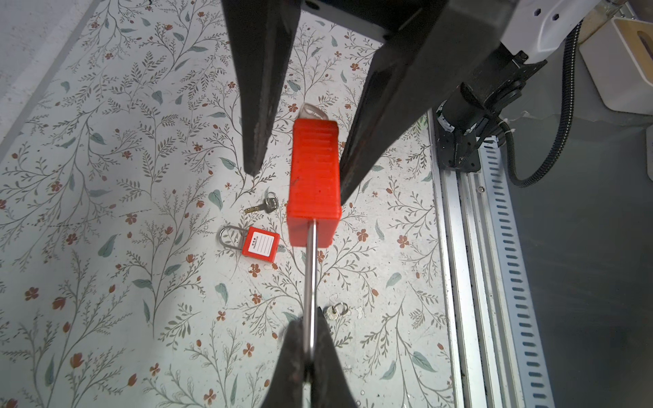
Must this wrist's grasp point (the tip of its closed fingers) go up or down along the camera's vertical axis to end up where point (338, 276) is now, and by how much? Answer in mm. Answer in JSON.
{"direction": "down", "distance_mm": 50}

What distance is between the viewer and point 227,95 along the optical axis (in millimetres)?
429

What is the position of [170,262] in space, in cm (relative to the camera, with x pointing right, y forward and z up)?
(-19.3, 32.6, -8.1)

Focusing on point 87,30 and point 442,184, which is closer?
point 442,184

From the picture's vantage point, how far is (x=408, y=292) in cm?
32.9

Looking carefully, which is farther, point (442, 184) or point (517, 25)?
point (442, 184)

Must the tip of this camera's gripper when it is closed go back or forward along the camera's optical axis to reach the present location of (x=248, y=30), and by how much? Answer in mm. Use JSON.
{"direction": "back", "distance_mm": 24}

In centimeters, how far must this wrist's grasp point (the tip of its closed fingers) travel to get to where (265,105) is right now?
8.7

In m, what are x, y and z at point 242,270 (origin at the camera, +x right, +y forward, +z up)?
(-0.092, 0.328, -0.091)

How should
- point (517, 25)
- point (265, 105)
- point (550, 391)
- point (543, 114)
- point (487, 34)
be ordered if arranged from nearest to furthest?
point (487, 34) < point (265, 105) < point (517, 25) < point (550, 391) < point (543, 114)

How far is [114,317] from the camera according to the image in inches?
11.82

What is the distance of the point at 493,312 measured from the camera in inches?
12.77

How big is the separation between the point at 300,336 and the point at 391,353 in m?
0.290

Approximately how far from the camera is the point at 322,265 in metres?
0.336

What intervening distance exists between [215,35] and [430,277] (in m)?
0.588

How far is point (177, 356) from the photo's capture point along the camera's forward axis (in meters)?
0.290

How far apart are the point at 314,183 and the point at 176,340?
32.0 centimetres

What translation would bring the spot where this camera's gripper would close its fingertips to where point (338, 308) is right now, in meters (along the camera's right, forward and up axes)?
(0.045, 0.223, -0.087)

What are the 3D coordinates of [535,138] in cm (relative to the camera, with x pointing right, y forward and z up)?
(43.0, 43.0, 11.1)

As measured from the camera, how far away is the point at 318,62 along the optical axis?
1.540ft

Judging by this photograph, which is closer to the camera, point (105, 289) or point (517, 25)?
point (517, 25)

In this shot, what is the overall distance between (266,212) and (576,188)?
1.776 feet

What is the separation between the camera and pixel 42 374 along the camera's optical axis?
0.276 metres

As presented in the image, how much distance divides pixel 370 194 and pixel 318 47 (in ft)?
1.061

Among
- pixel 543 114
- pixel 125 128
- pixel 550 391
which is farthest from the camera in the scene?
pixel 543 114

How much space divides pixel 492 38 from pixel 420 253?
0.333 meters

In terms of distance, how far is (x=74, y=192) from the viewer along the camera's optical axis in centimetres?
35.3
